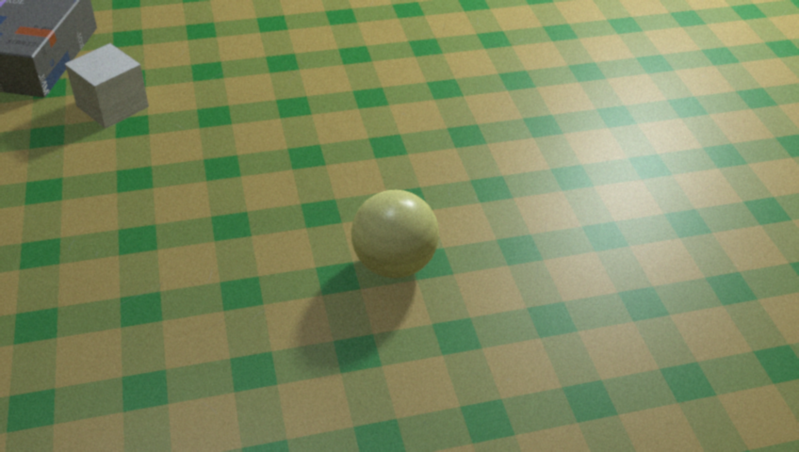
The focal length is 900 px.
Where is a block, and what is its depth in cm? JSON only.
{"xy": [107, 85], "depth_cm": 47.2}
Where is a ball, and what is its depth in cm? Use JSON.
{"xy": [395, 234], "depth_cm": 38.7}
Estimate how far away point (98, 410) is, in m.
0.359
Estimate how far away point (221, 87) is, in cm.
51.6
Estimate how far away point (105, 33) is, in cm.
55.2
